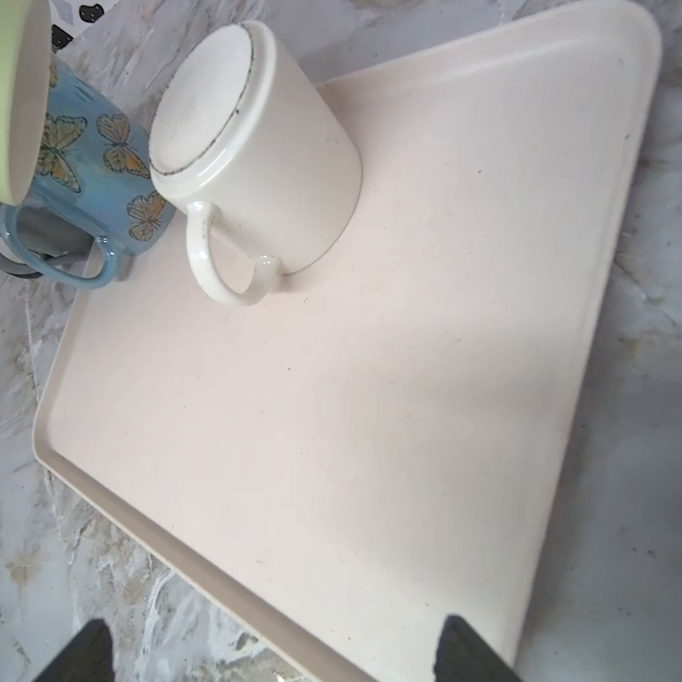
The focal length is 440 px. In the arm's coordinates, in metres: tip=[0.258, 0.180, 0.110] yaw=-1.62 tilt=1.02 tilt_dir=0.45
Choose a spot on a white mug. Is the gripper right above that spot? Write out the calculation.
White mug: pixel (255, 163)
Going straight down, the gripper lands at: (434, 617)
Offset right in the image ≈ -0.031 m
Offset up in the image ≈ 0.167 m
Image right, in the arm's axes = (cos(yaw), sin(yaw)) = (cos(-1.62), sin(-1.62)) = (-0.049, -0.999)
Image up, in the arm's axes = (-sin(yaw), cos(yaw)) = (0.999, -0.049)
Move = offset right · image right + offset up · image up = -0.031 · (-0.049, -0.999) + 0.167 · (0.999, -0.049) = (0.168, 0.023) m
Goal = tip + move = (0.258, 0.180) + (0.168, 0.023) = (0.426, 0.203) m
Distance to move = √(0.168² + 0.023²) = 0.170 m
Lined up (within 0.02 m)? 0.170 ≥ 0.02, so no
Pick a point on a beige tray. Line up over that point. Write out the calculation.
Beige tray: pixel (321, 442)
Going straight down, the gripper lands at: (434, 617)
Offset right in the image ≈ -0.044 m
Offset up in the image ≈ 0.069 m
Image right, in the arm's axes = (cos(yaw), sin(yaw)) = (cos(-1.62), sin(-1.62)) = (-0.049, -0.999)
Image up, in the arm's axes = (-sin(yaw), cos(yaw)) = (0.999, -0.049)
Move = offset right · image right + offset up · image up = -0.044 · (-0.049, -0.999) + 0.069 · (0.999, -0.049) = (0.071, 0.041) m
Goal = tip + move = (0.258, 0.180) + (0.071, 0.041) = (0.329, 0.221) m
Distance to move = √(0.071² + 0.041²) = 0.082 m
Already lined up (within 0.02 m)? 0.082 ≥ 0.02, so no
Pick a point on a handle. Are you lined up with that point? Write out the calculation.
Handle: pixel (202, 212)
Going straight down, the gripper lands at: (434, 617)
Offset right in the image ≈ -0.060 m
Offset up in the image ≈ 0.155 m
Image right, in the arm's axes = (cos(yaw), sin(yaw)) = (cos(-1.62), sin(-1.62)) = (-0.049, -0.999)
Image up, in the arm's axes = (-sin(yaw), cos(yaw)) = (0.999, -0.049)
Move = offset right · image right + offset up · image up = -0.060 · (-0.049, -0.999) + 0.155 · (0.999, -0.049) = (0.158, 0.052) m
Goal = tip + move = (0.258, 0.180) + (0.158, 0.052) = (0.416, 0.232) m
Distance to move = √(0.158² + 0.052²) = 0.166 m
Lined up (within 0.02 m)? 0.166 ≥ 0.02, so no
